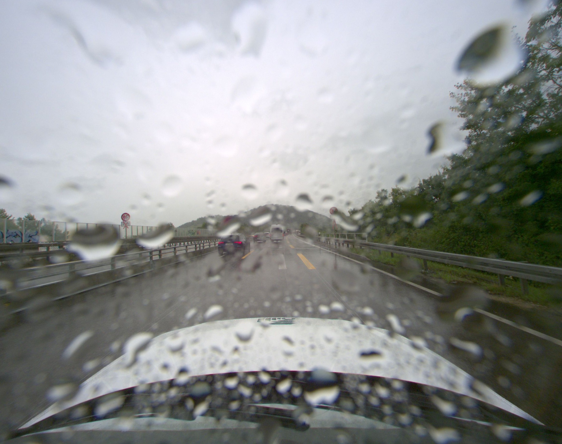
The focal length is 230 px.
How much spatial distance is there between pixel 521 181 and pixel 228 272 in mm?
13957

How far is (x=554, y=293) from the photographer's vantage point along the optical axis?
17.7 ft

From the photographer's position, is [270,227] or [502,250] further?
[270,227]

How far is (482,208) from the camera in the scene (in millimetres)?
10141

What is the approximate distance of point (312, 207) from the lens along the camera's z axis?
21.9 meters

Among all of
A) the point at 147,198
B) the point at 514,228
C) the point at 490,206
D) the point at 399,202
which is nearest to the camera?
the point at 514,228

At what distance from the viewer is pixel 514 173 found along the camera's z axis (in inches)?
334

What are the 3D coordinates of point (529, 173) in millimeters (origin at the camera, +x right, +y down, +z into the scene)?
(8099, -1561, 7951)

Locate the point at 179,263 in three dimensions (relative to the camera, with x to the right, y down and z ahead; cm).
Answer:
(-533, 217, 1192)

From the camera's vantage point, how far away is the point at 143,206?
66.7 ft

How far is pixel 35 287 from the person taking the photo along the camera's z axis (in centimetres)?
478

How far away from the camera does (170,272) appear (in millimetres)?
10377

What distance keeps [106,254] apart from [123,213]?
4.29m

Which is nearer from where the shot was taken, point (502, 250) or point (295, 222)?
point (502, 250)

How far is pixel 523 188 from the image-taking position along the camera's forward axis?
8.13 m

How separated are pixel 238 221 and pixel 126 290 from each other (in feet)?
26.0

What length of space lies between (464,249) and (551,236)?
10.4 ft

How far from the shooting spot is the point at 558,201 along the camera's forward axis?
9.32 m

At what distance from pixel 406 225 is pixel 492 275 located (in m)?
23.1

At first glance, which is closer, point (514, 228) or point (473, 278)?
point (473, 278)

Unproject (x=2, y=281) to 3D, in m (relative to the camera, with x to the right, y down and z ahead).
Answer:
(-5.49, 1.17, 4.35)

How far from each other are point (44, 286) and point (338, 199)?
65.1 feet

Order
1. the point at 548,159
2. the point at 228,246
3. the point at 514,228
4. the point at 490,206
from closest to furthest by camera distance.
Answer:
the point at 548,159, the point at 514,228, the point at 490,206, the point at 228,246
